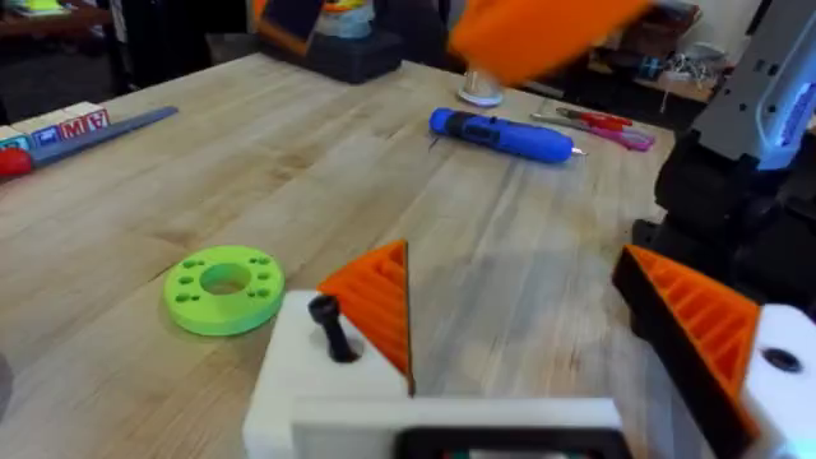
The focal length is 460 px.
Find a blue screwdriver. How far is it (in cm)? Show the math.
Location: (502, 134)
Endpoints: (428, 119), (573, 151)
Apparent size = √((573 - 428)² + (151 - 119)²) = 148 px
Physical size ≈ 20.8 cm
Distance = focal length × physical size / apparent size = 460 × 20.8 / 148 = 64.6 cm
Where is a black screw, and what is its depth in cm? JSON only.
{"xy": [330, 328], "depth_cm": 15.4}
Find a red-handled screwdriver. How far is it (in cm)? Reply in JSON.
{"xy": [612, 121], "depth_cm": 80.4}
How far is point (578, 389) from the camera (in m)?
0.351
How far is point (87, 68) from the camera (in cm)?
272.5
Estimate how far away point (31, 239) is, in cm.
40.1
